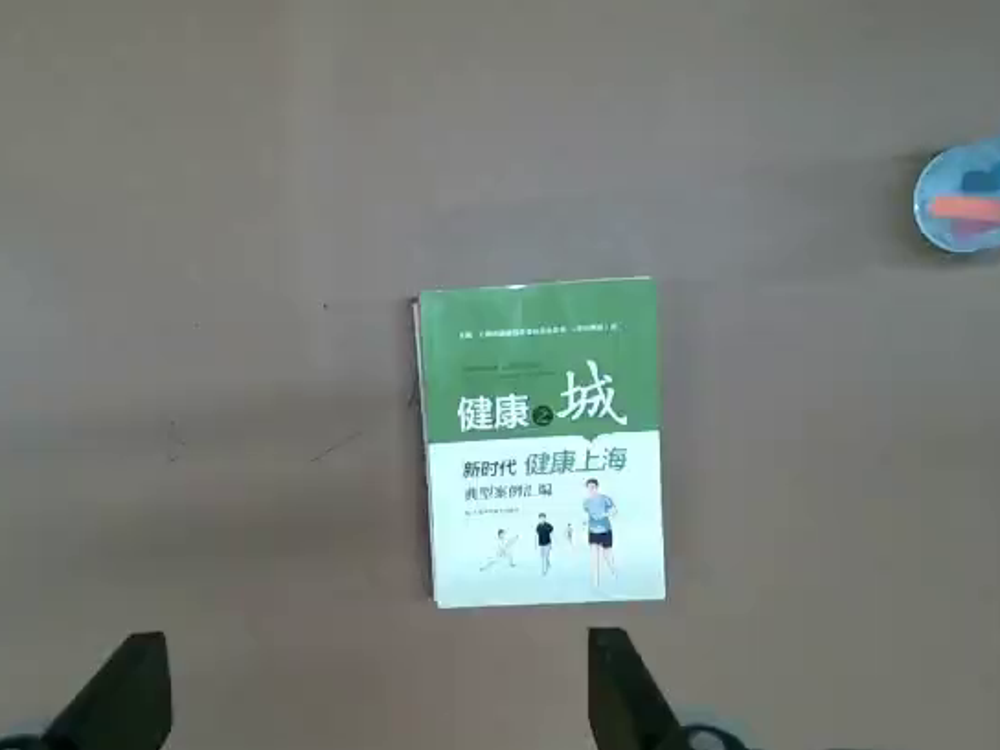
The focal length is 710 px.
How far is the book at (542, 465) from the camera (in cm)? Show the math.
Real size ≈ 23.9 cm
Edge pixels: (534, 285), (549, 602)
Size in pixels = √((549 - 534)² + (602 - 285)²) = 317 px
Distance from the camera = focal length · real size / size in pixels = 710 · 23.9 / 317 = 53.5 cm
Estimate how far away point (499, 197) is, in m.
0.555
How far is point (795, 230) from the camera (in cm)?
55.6
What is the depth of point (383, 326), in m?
0.563
